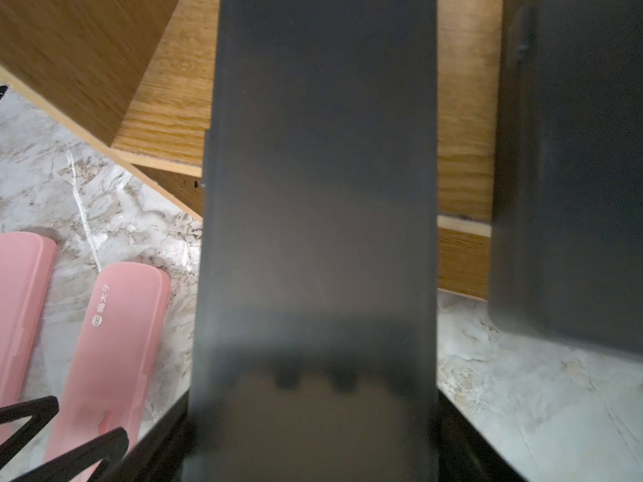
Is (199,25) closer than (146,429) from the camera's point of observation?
Yes

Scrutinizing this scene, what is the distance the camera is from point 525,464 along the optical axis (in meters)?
0.223

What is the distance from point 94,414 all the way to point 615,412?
1.459ft

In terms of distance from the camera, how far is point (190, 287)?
282mm

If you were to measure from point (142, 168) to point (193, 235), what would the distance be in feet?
0.535

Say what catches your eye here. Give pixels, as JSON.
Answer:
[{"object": "black case", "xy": [317, 209]}]

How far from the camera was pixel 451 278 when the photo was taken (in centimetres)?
24.3

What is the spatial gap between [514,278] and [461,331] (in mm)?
199

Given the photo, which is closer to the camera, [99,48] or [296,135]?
[296,135]

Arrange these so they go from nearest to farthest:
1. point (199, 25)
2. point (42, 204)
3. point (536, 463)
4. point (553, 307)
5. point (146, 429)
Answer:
point (553, 307) < point (199, 25) < point (536, 463) < point (146, 429) < point (42, 204)

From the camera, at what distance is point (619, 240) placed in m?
0.071

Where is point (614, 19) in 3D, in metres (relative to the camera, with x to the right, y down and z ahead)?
(0.091, -0.064, 0.087)

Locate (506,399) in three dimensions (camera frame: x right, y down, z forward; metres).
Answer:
(0.157, 0.126, 0.235)

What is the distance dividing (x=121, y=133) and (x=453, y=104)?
151mm

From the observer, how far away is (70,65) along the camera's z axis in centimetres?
10.1

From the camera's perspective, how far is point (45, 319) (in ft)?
0.934

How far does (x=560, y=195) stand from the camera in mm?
76

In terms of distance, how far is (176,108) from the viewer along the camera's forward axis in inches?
4.98
